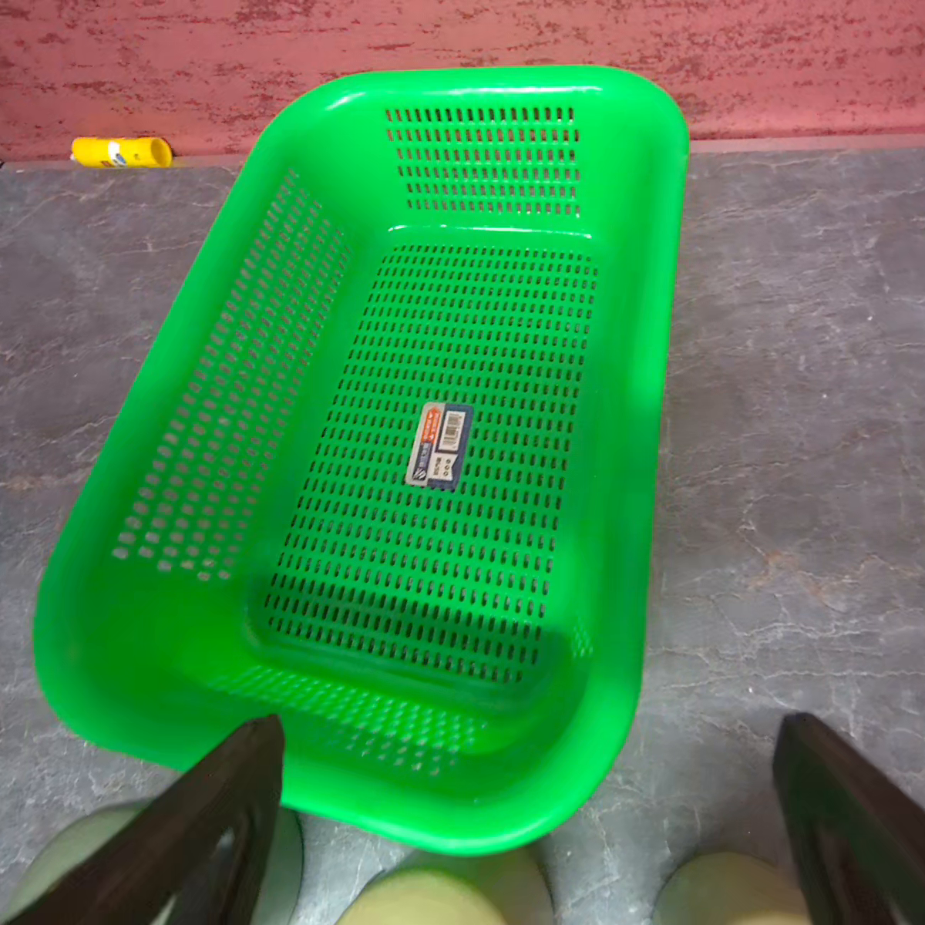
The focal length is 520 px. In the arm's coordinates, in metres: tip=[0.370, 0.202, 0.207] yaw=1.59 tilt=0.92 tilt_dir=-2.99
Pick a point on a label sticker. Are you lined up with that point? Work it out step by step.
Label sticker: pixel (433, 470)
Spot straight below the gripper: (568, 736)
Error right in the image ≈ -0.089 m
Error up in the image ≈ 0.139 m
Image right, in the arm's axes = (cos(yaw), sin(yaw)) = (cos(1.59), sin(1.59)) = (-0.019, 1.000)
Image up, in the arm's axes = (-sin(yaw), cos(yaw)) = (-1.000, -0.019)
Move = error right × image right + error up × image up = -0.089 × (-0.019, 1.000) + 0.139 × (-1.000, -0.019) = (-0.137, -0.092) m
Target = tip + move = (0.370, 0.202) + (-0.137, -0.092) = (0.233, 0.110) m
Distance to move = √((-0.137)² + (-0.092)²) = 0.165 m
Lined up (within 0.02 m)? 0.165 ≥ 0.02, so no
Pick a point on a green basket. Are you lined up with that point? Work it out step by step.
Green basket: pixel (438, 252)
Spot straight below the gripper: (568, 736)
Error right in the image ≈ -0.096 m
Error up in the image ≈ 0.308 m
Image right, in the arm's axes = (cos(yaw), sin(yaw)) = (cos(1.59), sin(1.59)) = (-0.019, 1.000)
Image up, in the arm's axes = (-sin(yaw), cos(yaw)) = (-1.000, -0.019)
Move = error right × image right + error up × image up = -0.096 × (-0.019, 1.000) + 0.308 × (-1.000, -0.019) = (-0.306, -0.102) m
Target = tip + move = (0.370, 0.202) + (-0.306, -0.102) = (0.064, 0.100) m
Distance to move = √((-0.306)² + (-0.102)²) = 0.323 m
Lined up (within 0.02 m)? 0.323 ≥ 0.02, so no
